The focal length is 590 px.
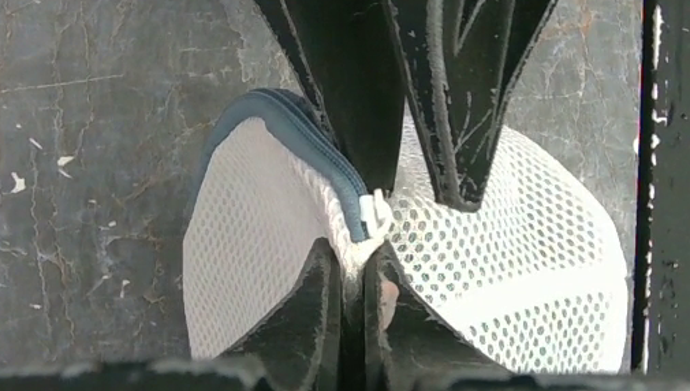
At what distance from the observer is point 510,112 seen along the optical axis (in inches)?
14.03

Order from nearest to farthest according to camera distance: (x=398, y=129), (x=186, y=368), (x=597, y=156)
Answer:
(x=186, y=368) → (x=398, y=129) → (x=597, y=156)

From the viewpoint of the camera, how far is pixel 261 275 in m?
0.169

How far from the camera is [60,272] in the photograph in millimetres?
305

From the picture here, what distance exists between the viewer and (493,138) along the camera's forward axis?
13.1 centimetres

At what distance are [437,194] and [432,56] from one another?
3.2 cm

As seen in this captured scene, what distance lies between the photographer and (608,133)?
364 mm

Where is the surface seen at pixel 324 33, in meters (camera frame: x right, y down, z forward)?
(-0.004, -0.035, 0.127)

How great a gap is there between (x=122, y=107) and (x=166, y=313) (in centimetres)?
11.4

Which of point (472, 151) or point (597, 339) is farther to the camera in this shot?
point (597, 339)

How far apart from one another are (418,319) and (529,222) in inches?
3.66

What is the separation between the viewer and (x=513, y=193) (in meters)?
0.177

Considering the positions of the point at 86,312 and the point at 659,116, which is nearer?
the point at 86,312

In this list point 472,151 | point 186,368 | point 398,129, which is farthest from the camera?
point 398,129

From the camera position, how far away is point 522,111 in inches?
14.10

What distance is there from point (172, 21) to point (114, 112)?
0.062 m

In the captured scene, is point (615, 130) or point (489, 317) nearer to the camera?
point (489, 317)

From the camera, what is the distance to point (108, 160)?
0.318 meters

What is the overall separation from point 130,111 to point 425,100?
250 millimetres

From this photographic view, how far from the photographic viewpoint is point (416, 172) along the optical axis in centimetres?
16.3

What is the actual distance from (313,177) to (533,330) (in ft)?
0.249

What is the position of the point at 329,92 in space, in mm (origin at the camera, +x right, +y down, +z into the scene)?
(-3, -23, 130)

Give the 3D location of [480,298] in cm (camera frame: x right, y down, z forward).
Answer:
(3.6, 2.7, 15.5)
